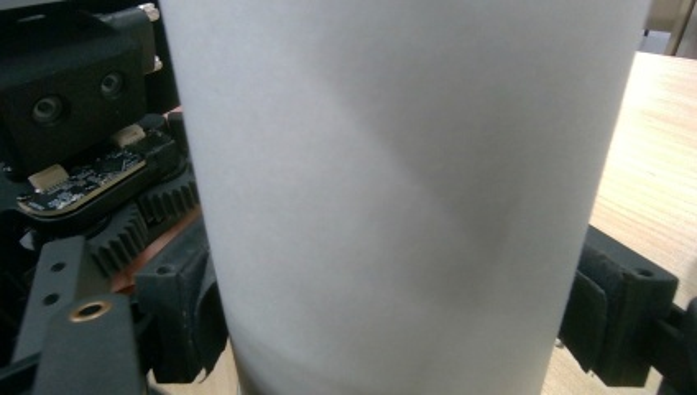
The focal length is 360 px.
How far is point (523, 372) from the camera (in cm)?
6.1
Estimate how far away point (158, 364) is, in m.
0.07
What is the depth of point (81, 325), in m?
0.06
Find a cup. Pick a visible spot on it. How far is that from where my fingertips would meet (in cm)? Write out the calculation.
Where the fingertips would meet: pixel (376, 218), depth ≈ 11.2 cm
Cup: pixel (395, 165), depth ≈ 4.1 cm
Ahead = object depth - fingertip depth = 4.1 - 11.2 = -7.1 cm
Right of the fingertips ≈ -0.3 cm
Down from the fingertips ≈ -1.0 cm
Straight-line distance = √(ahead² + right² + down²) = √((-7.1)² + (-0.3)² + (-1.0)²) = 7.2 cm
